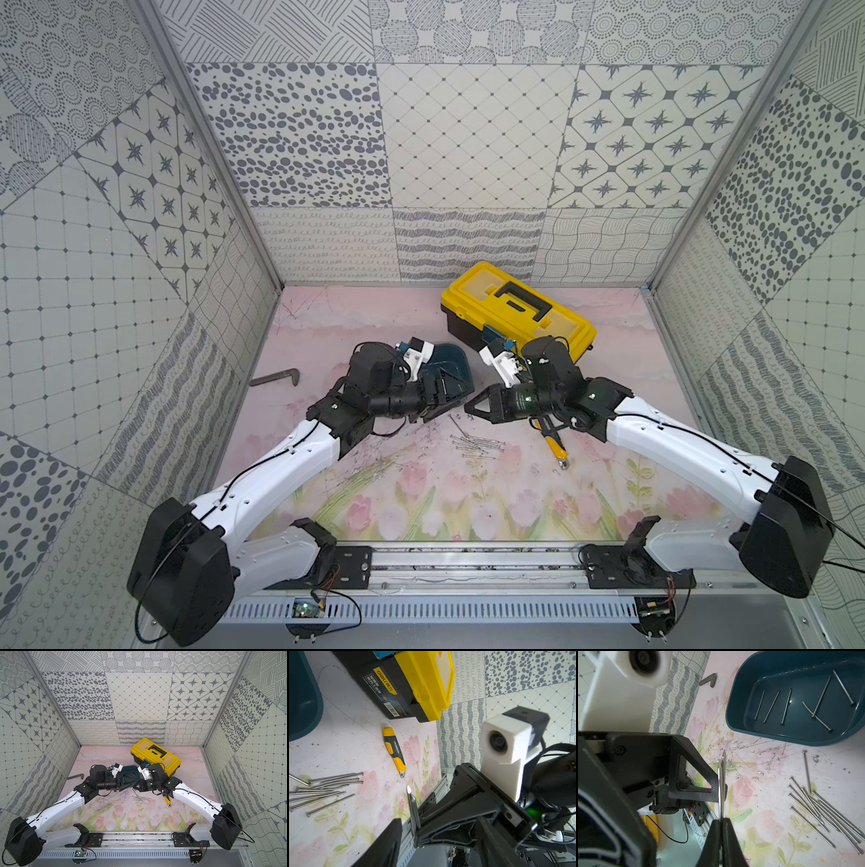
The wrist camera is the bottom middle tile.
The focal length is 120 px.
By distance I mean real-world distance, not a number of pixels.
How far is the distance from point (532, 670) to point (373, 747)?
0.705 m

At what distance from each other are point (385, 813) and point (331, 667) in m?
0.324

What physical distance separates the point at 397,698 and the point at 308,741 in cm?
17.0

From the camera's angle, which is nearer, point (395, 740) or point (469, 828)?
point (469, 828)

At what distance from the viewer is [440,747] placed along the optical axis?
0.777 metres

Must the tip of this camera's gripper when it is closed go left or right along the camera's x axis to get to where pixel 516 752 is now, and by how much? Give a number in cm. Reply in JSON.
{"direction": "right", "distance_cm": 6.0}

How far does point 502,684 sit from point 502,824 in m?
0.645

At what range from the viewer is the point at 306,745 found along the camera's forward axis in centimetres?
19.9

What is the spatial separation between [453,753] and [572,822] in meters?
0.680

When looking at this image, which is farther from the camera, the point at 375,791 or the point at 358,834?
the point at 375,791

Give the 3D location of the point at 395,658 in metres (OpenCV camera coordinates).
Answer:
(-0.058, -0.148, 0.191)

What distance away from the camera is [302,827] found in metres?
0.197

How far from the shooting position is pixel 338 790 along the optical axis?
0.784 ft

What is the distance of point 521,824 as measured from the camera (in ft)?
0.381

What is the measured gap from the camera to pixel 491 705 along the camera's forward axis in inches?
23.53

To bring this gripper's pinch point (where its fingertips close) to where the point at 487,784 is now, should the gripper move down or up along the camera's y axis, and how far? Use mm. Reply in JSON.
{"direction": "up", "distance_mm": 20}

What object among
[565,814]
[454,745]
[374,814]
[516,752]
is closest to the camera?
[516,752]

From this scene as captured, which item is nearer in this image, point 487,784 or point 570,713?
point 487,784

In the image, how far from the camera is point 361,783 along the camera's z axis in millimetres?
280

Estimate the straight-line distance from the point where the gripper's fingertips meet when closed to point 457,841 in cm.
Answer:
5.3

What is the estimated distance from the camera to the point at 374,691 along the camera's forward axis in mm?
272

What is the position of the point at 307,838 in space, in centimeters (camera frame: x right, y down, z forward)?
(-19.4, 11.6, 20.3)

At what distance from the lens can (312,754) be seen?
8.11 inches

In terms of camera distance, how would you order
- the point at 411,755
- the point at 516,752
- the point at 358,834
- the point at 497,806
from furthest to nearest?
1. the point at 411,755
2. the point at 358,834
3. the point at 497,806
4. the point at 516,752

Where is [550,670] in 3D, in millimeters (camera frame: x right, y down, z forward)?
(500, -350, 475)

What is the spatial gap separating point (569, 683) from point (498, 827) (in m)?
0.692

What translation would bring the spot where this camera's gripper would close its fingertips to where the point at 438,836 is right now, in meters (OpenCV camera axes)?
(0.001, 0.022, 0.023)
